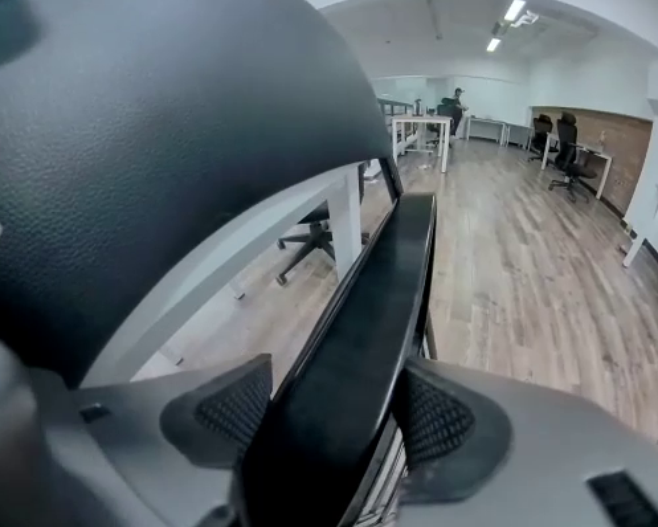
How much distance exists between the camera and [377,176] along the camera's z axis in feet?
8.441

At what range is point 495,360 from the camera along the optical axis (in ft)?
2.130

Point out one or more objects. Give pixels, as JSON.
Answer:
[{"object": "backrest", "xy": [155, 125]}, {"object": "seat panel", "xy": [367, 336]}]

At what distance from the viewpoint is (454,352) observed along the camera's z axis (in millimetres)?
723

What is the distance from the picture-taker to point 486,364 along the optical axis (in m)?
0.650
